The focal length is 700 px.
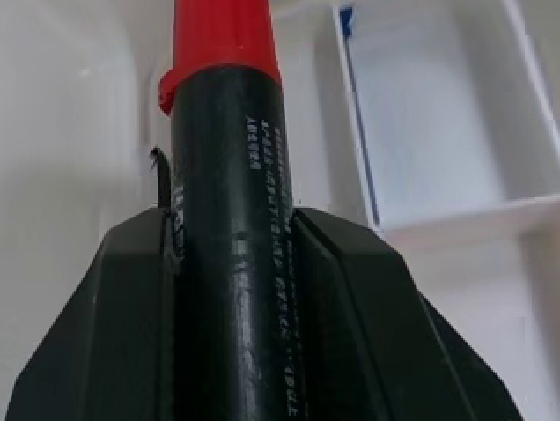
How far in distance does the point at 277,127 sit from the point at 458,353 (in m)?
0.044

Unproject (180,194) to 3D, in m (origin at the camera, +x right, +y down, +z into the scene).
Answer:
(-0.014, -0.002, 0.095)

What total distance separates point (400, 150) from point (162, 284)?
11.5 cm

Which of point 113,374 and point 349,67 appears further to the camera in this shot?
point 349,67

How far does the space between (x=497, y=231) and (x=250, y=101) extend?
83 millimetres

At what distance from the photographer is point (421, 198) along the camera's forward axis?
0.172 metres

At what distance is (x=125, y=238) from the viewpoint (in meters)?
0.081

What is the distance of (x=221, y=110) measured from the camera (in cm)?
9.9

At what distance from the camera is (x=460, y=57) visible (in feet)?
0.608

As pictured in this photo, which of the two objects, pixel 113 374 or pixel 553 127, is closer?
pixel 113 374

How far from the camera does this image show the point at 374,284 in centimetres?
7.5

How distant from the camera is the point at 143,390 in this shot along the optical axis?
61mm

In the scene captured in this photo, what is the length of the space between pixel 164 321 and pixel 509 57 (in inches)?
5.55

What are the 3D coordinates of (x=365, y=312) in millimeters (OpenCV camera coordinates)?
(8, 10, 71)

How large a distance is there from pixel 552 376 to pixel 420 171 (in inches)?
2.12

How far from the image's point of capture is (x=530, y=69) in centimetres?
17.6

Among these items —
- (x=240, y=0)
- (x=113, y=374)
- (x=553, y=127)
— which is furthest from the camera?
(x=553, y=127)

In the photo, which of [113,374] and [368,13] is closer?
[113,374]

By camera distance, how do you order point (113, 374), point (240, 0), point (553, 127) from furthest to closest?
point (553, 127) → point (240, 0) → point (113, 374)

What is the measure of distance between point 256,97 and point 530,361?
8.8cm

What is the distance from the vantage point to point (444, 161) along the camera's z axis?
0.571ft

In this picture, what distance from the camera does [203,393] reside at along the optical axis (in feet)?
0.252

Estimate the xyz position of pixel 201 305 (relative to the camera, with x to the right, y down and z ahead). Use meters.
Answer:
(-0.009, 0.011, 0.082)
